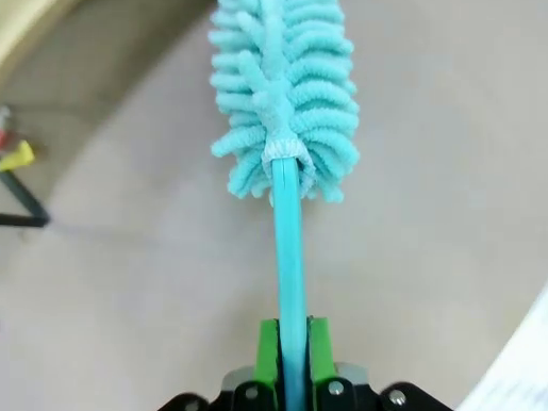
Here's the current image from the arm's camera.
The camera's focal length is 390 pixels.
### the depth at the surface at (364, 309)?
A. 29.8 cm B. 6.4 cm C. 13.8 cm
A. 29.8 cm

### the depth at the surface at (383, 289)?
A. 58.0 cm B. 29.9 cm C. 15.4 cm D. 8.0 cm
B. 29.9 cm

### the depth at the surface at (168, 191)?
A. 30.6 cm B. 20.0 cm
A. 30.6 cm

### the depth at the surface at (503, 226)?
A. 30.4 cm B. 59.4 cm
A. 30.4 cm

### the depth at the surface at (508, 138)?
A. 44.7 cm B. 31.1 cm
B. 31.1 cm

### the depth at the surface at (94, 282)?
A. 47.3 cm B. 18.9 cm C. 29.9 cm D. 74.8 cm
C. 29.9 cm

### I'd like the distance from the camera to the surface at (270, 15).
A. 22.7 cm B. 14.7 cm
B. 14.7 cm

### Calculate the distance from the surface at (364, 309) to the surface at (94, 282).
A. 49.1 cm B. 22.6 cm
B. 22.6 cm

